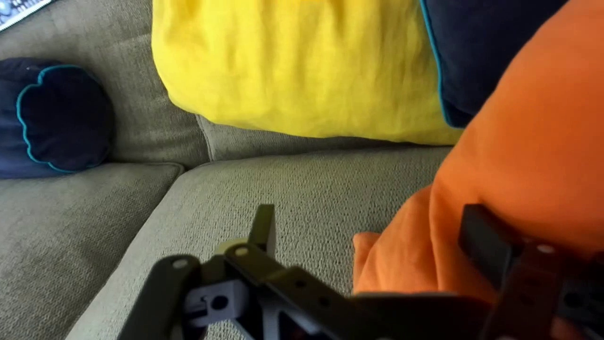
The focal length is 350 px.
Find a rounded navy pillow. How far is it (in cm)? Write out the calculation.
Pixel: (55, 103)
Edge pixels: (57, 61), (57, 174)
Size in the image = 174 - 61 = 113 px
True size ≈ 16.2 cm
Distance = focal length × true size / size in the image = 350 × 16.2 / 113 = 50.2 cm
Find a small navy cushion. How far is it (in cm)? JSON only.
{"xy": [481, 29], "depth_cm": 24.1}
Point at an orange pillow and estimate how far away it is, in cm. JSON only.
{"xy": [523, 165], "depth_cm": 12.4}
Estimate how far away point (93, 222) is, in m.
0.451
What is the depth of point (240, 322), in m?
0.113
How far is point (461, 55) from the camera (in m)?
0.266
